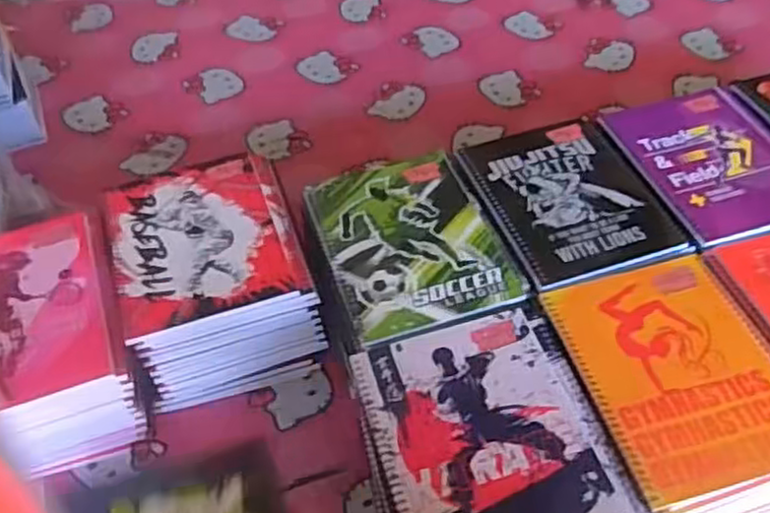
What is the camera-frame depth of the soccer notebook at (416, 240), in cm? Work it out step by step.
Opposite edges: (332, 297), (506, 243)
True size across the line of sight ≈ 16.9 cm
Apparent size = sqrt((506 - 332)^2 + (297 - 243)^2) = 182 px
Focal length ≈ 730 px
Depth = focal length * true size / apparent size = 730 * 16.9 / 182 = 67.8 cm
